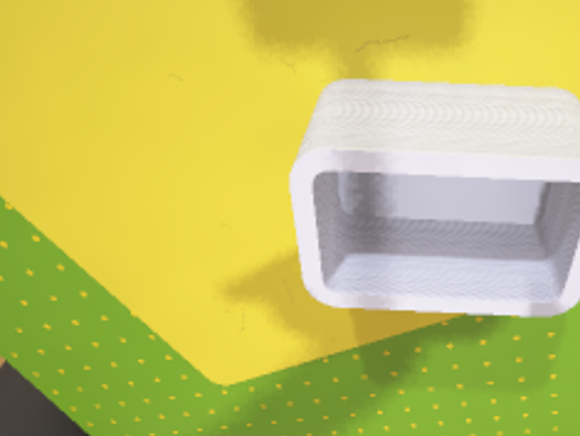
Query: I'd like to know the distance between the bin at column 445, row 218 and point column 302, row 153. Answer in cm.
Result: 9.1
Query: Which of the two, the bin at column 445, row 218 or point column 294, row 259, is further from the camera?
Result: point column 294, row 259
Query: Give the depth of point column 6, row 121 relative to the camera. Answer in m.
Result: 0.268
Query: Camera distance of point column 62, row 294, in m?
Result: 0.328
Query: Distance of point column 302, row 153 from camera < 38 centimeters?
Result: yes
